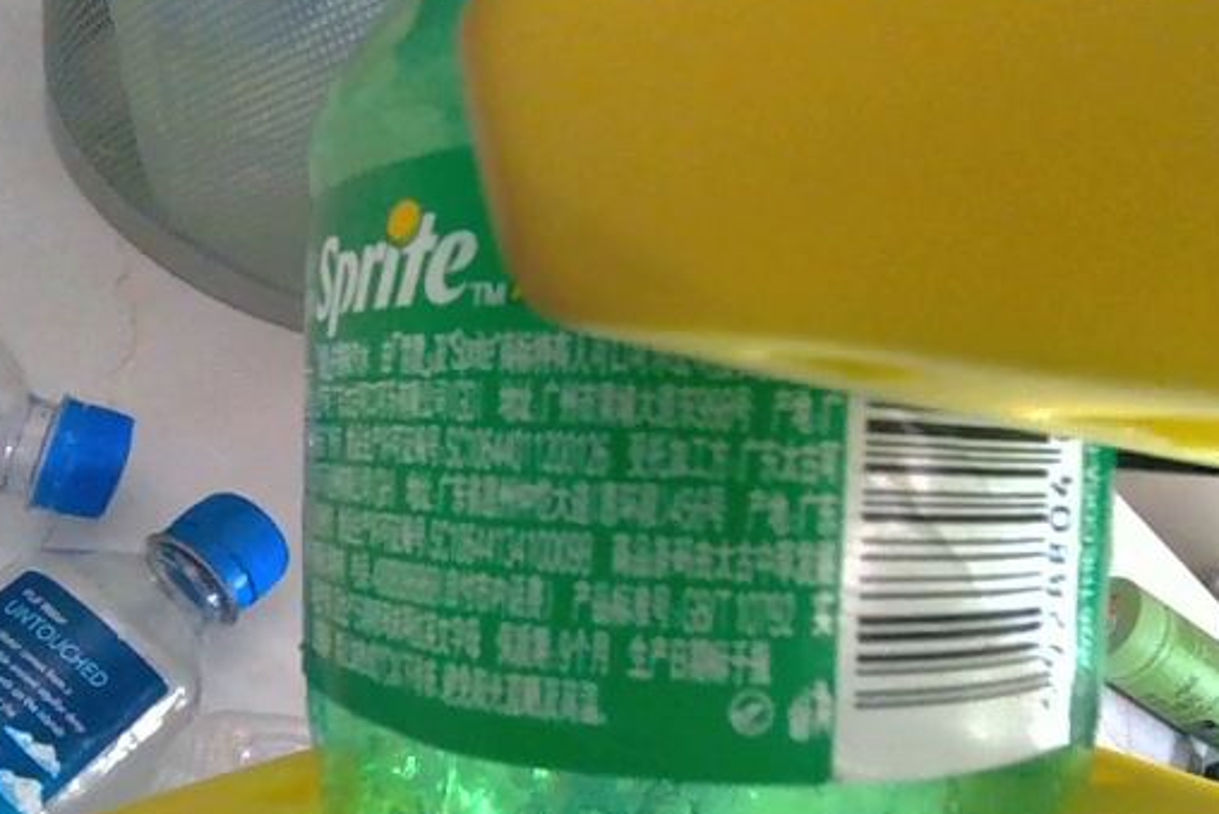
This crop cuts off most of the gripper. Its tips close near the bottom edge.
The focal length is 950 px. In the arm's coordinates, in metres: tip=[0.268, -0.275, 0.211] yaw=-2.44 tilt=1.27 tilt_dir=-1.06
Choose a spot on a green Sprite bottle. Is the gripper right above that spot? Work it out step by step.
Green Sprite bottle: pixel (706, 680)
Spot straight below the gripper: (672, 777)
Error right in the image ≈ -0.020 m, after correcting for the viewing angle (in raw pixels, the point is right of the landing spot)
Error up in the image ≈ -0.012 m, after correcting for the viewing angle (in raw pixels, the point is above the landing spot)
Image right, in the arm's axes = (cos(yaw), sin(yaw)) = (cos(-2.44), sin(-2.44)) = (-0.764, -0.645)
Image up, in the arm's axes = (-sin(yaw), cos(yaw)) = (0.645, -0.764)
Move = error right × image right + error up × image up = -0.020 × (-0.764, -0.645) + (-0.012) × (0.645, -0.764) = (0.008, 0.022) m
Goal = tip + move = (0.268, -0.275) + (0.008, 0.022) = (0.276, -0.253) m
Length of the move = √(0.008² + 0.022²) = 0.023 m
Lined up (within 0.02 m)? 0.023 ≥ 0.02, so no
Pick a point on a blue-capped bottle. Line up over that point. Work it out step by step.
Blue-capped bottle: pixel (34, 697)
Spot straight below the gripper: (672, 777)
Error right in the image ≈ -0.068 m
Error up in the image ≈ 0.053 m
Image right, in the arm's axes = (cos(yaw), sin(yaw)) = (cos(-2.44), sin(-2.44)) = (-0.764, -0.645)
Image up, in the arm's axes = (-sin(yaw), cos(yaw)) = (0.645, -0.764)
Move = error right × image right + error up × image up = -0.068 × (-0.764, -0.645) + 0.053 × (0.645, -0.764) = (0.086, 0.003) m
Goal = tip + move = (0.268, -0.275) + (0.086, 0.003) = (0.354, -0.272) m
Length of the move = √(0.086² + 0.003²) = 0.086 m
Already lined up (within 0.02 m)? 0.086 ≥ 0.02, so no
